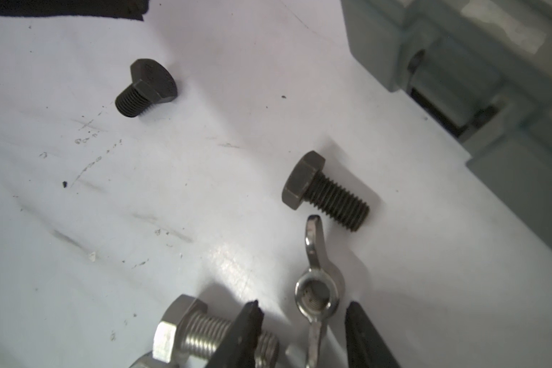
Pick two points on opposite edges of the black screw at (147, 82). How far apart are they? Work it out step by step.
Real size ≈ 3.3 cm
Edge pixels: (117, 96), (169, 73)
Size in the image = √((169 - 117)² + (96 - 73)²) = 57 px
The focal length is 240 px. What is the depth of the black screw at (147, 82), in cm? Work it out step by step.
Distance = focal length · real size / size in the image = 240 · 3.3 / 57 = 13.9 cm
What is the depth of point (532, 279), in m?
0.086
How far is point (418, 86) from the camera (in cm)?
7.7
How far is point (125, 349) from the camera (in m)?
0.131
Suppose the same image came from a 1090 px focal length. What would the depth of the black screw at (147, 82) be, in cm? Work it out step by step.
Distance = focal length · real size / size in the image = 1090 · 3.3 / 57 = 63.1 cm
